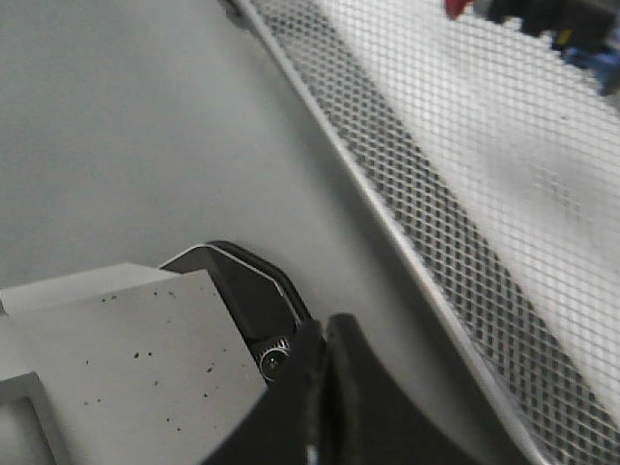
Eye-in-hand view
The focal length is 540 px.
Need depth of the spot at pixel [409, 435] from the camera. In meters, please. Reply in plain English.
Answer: Looking through the camera, the spot at pixel [409, 435] is about 0.072 m away.
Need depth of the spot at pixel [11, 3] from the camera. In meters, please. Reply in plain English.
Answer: Looking through the camera, the spot at pixel [11, 3] is about 1.260 m away.
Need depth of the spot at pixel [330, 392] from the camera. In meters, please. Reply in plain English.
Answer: Looking through the camera, the spot at pixel [330, 392] is about 0.094 m away.
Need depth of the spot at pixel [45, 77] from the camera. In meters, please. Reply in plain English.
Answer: Looking through the camera, the spot at pixel [45, 77] is about 1.202 m away.
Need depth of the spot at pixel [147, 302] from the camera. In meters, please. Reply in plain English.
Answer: Looking through the camera, the spot at pixel [147, 302] is about 0.694 m away.
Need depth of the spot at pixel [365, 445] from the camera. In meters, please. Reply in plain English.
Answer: Looking through the camera, the spot at pixel [365, 445] is about 0.070 m away.
